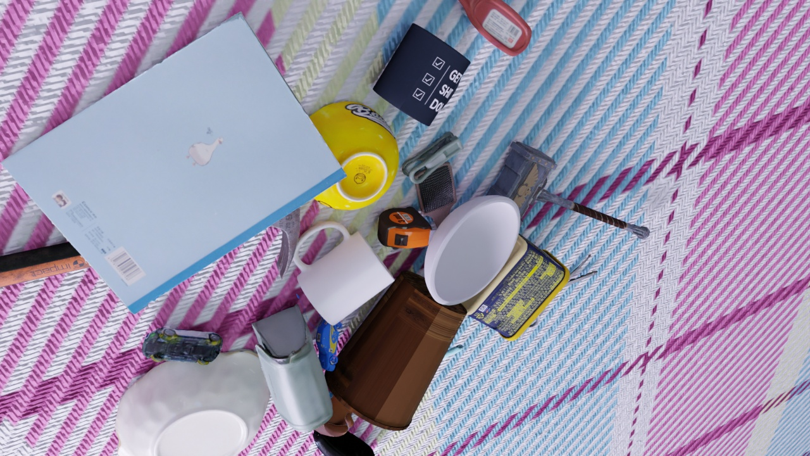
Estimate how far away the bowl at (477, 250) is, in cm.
70.0
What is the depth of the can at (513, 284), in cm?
81.3
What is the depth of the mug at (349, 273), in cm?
68.7
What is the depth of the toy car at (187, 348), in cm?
67.4
